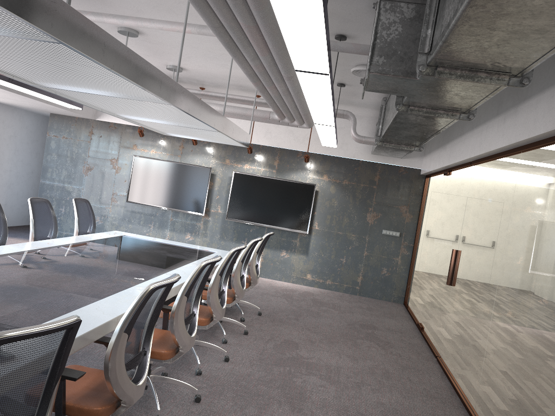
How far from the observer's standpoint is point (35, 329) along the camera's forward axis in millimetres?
1543

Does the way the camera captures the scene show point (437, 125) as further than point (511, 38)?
Yes

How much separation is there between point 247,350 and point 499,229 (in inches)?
110

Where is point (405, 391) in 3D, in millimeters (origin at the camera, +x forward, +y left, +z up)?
(4646, -1234, -1778)

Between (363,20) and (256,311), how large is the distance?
4109mm

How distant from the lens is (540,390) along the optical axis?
3126 mm

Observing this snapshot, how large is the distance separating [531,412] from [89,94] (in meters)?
4.35

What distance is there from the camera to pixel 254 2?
2.85 meters

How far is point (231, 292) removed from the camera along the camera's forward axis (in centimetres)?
563

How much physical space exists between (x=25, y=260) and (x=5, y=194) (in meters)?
6.94

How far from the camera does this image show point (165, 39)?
19.7ft

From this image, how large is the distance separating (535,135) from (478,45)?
1361 mm

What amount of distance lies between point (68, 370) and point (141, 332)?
19.1 inches

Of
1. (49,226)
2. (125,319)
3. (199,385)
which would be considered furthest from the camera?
(49,226)

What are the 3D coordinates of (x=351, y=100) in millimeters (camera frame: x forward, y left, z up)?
(7773, -1196, 1740)

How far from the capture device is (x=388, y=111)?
6.24 meters

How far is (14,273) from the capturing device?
378 centimetres

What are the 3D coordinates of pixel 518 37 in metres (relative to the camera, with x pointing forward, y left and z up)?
(2.42, -1.21, 0.86)

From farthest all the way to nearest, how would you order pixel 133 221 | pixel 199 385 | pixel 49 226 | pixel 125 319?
1. pixel 133 221
2. pixel 49 226
3. pixel 199 385
4. pixel 125 319

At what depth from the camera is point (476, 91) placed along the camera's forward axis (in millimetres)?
3532

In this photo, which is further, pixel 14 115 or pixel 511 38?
pixel 14 115

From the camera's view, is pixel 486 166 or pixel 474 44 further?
pixel 486 166

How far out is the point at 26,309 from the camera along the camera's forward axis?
2.97 metres
